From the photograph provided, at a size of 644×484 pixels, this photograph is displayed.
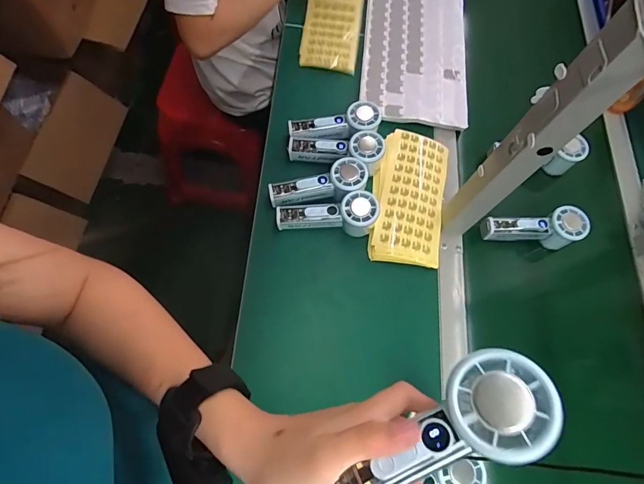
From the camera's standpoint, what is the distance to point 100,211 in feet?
4.390

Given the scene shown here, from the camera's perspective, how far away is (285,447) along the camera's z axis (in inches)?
8.75

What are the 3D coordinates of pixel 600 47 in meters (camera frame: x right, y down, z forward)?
(0.229, -0.159, 0.323)

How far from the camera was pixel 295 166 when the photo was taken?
26.15 inches

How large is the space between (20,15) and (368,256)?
92.8 centimetres

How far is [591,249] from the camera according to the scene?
0.787 m

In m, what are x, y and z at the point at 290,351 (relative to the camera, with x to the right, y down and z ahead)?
(-0.046, 0.162, 0.582)

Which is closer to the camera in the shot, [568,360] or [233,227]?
[568,360]

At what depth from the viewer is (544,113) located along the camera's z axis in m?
0.392

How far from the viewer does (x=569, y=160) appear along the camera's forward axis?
67.6cm

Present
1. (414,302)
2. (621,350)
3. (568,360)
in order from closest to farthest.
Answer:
(414,302)
(621,350)
(568,360)

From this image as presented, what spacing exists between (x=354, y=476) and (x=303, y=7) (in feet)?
2.594

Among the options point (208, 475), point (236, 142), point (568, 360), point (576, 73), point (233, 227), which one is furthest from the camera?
point (233, 227)

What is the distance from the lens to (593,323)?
78.7 cm

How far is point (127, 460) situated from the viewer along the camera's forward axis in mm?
329

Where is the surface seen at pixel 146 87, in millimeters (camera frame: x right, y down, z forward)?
(-640, -562, 1433)

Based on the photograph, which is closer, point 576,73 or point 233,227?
point 576,73

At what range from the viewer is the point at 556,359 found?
0.838 meters

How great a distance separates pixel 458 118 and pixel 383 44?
0.209 metres

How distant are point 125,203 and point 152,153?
0.722ft

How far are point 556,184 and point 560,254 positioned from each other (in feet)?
0.499

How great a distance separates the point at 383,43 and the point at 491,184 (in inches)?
16.71

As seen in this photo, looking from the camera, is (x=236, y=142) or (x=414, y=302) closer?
(x=414, y=302)
